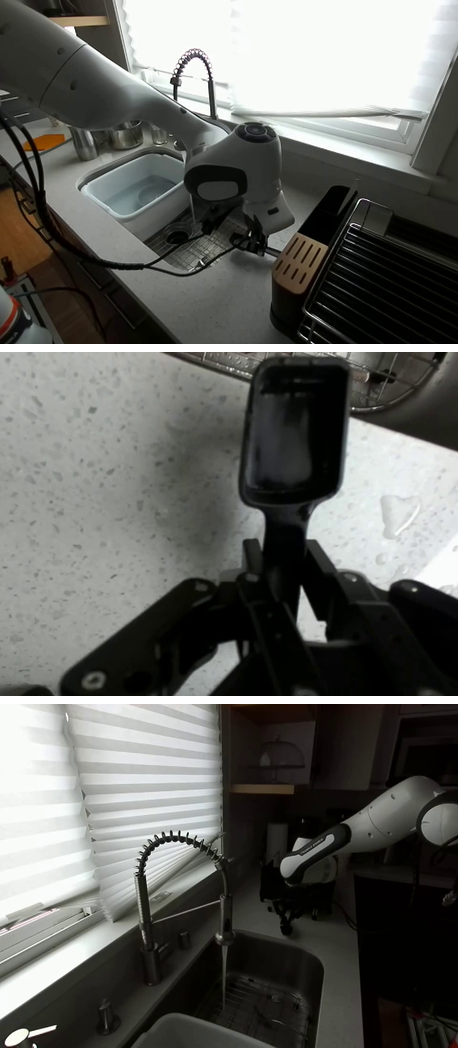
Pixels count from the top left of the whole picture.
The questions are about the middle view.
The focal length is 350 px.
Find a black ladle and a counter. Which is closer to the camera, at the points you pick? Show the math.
Black ladle: at (296, 442), depth ≈ 13.2 cm
Counter: at (50, 495), depth ≈ 16.0 cm
Compare the depths: 13.2 < 16.0
Closer: black ladle
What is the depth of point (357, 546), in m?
0.197
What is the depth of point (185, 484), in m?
0.168
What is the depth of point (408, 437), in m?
0.178
